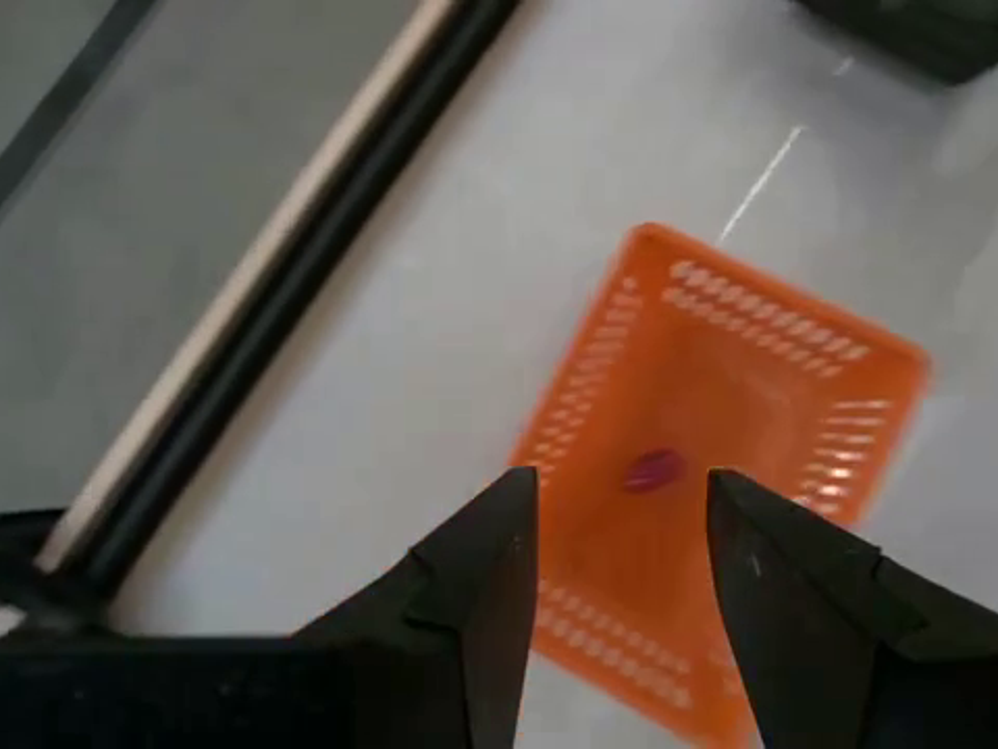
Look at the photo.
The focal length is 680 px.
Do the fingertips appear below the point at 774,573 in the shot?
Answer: No
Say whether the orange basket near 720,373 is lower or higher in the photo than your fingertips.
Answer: Higher
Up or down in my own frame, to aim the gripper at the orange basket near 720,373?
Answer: Down
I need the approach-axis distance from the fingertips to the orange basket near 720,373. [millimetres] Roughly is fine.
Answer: 174 mm
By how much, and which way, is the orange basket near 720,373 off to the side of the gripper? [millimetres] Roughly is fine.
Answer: Right by 56 mm
